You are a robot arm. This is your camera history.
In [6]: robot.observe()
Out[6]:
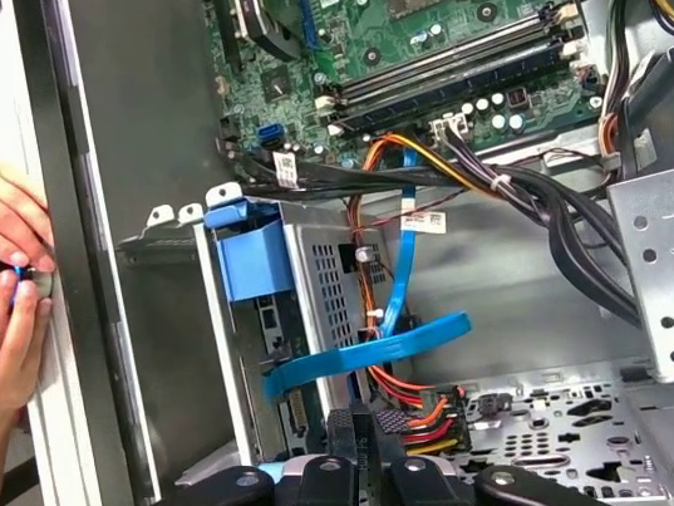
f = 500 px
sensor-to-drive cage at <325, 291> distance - 23 centimeters.
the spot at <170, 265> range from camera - 29 centimeters.
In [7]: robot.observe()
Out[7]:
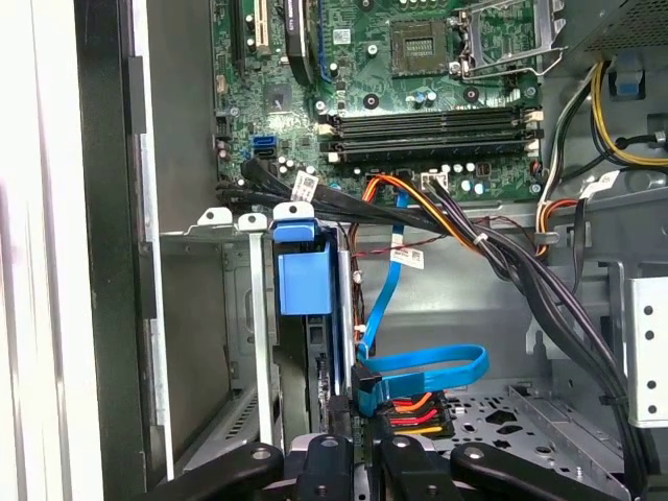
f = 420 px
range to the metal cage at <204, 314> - 28 centimeters.
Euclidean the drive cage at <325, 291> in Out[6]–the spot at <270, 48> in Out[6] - 16 centimeters.
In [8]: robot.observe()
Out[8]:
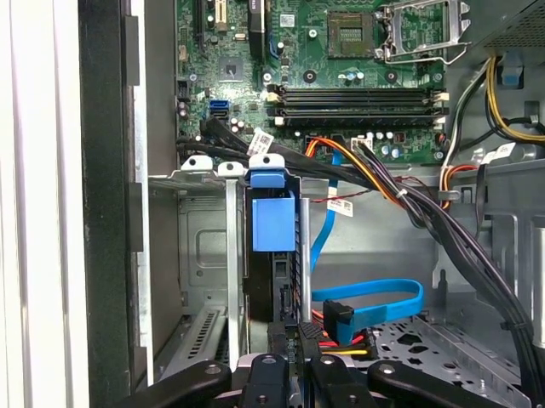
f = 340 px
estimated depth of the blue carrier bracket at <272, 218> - 17 centimeters.
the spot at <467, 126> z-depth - 32 centimeters.
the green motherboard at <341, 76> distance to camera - 31 centimeters.
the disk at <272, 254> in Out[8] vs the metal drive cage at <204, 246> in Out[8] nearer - The disk.
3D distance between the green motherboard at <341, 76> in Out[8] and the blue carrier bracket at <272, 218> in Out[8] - 20 centimeters.
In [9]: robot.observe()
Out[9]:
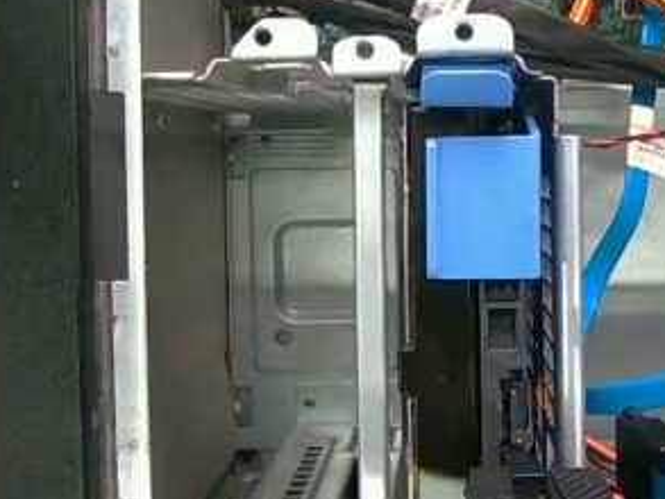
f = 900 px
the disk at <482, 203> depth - 16 centimeters.
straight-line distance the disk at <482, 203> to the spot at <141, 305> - 6 centimeters.
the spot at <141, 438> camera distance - 17 centimeters.
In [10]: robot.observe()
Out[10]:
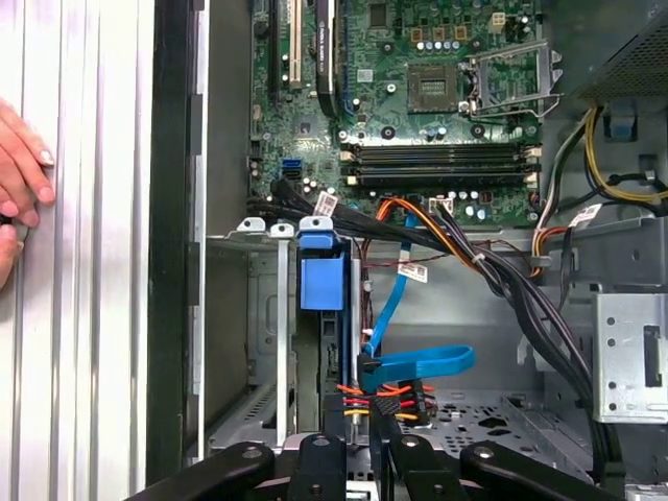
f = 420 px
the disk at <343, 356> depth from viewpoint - 22 centimeters.
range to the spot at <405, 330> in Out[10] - 37 centimeters.
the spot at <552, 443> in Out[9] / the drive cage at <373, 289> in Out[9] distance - 5 centimeters.
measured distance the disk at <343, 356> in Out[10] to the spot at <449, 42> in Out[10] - 29 centimeters.
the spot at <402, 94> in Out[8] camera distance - 31 centimeters.
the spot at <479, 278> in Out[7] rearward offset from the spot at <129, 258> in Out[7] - 17 centimeters.
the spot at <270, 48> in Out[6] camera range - 30 centimeters.
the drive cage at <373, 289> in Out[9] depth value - 17 centimeters.
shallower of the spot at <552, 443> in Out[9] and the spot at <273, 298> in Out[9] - The spot at <552, 443> in Out[9].
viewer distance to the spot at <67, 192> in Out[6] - 22 centimeters.
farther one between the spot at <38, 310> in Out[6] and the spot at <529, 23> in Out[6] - The spot at <38, 310> in Out[6].
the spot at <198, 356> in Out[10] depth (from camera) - 21 centimeters.
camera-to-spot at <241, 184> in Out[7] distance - 31 centimeters.
